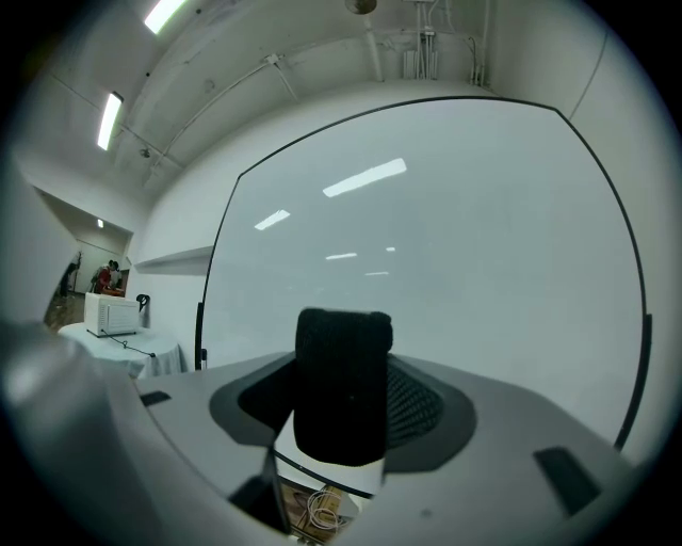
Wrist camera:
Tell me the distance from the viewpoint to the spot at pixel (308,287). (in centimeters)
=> 27.7 centimeters.
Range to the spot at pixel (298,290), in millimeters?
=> 285 millimeters.
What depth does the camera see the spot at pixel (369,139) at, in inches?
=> 12.1 inches.
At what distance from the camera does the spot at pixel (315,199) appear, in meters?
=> 0.324 meters.
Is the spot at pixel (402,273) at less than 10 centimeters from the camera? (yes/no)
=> No.
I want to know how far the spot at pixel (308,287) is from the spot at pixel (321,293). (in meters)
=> 0.030 meters.
